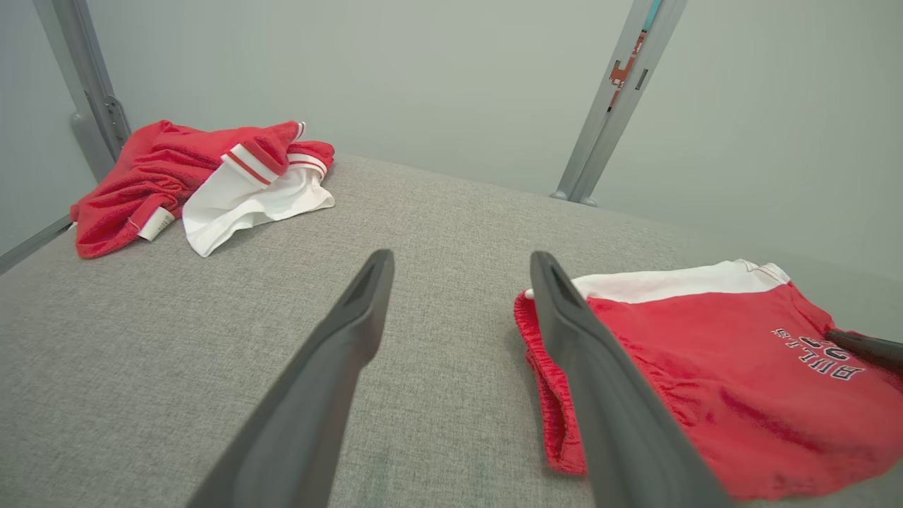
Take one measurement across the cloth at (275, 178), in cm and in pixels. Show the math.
Real size: about 14.2 cm
Opposite edges: (183, 216), (332, 156)
Apparent size = sqrt((332 - 183)^2 + (216 - 156)^2) = 161 px
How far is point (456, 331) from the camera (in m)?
0.228
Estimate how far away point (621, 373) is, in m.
0.066
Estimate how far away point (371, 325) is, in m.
0.084
